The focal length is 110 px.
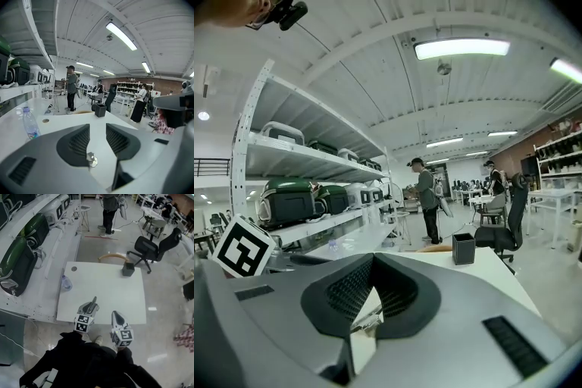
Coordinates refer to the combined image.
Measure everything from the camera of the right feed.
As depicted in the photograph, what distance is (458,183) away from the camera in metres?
4.31

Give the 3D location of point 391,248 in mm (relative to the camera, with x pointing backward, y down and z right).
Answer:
(-1775, 901, 66)

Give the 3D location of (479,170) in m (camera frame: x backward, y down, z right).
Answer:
(-4.161, -0.969, 3.861)

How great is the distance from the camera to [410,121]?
2.32 meters

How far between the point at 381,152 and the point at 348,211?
4.105 feet

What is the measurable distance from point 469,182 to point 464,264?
4.95m

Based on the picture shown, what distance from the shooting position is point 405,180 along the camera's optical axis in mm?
4353

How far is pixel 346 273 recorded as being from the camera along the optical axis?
0.07 meters

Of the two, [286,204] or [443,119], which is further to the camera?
[443,119]

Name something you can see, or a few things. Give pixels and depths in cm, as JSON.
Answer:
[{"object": "black box", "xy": [463, 248], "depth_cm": 42.0}]

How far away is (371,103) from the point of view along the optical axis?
1.76 metres

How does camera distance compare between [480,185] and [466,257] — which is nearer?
[466,257]

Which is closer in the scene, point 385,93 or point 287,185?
point 287,185

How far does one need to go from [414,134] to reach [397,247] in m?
3.10

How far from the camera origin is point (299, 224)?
52.7 cm

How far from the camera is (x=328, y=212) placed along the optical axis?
2.576 ft

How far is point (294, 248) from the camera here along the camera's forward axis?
1.78 m

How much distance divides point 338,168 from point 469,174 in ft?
16.63
